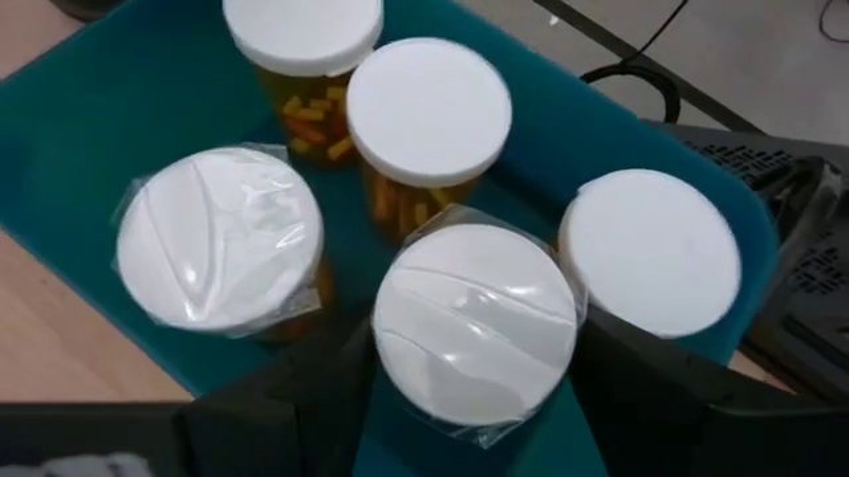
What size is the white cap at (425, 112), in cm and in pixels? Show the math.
Real size ≈ 4.3 cm
Opposite edges: (348, 112), (511, 112)
Size in the image = 511 - 348 = 163 px
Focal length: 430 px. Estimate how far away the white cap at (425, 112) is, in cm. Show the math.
Depth = focal length · real size / size in the image = 430 · 4.3 / 163 = 11.3 cm
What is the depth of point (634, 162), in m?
0.131
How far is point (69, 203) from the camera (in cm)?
12.2
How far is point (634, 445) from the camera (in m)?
0.075
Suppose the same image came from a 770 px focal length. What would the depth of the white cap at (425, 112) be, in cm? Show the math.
Depth = focal length · real size / size in the image = 770 · 4.3 / 163 = 20.3 cm
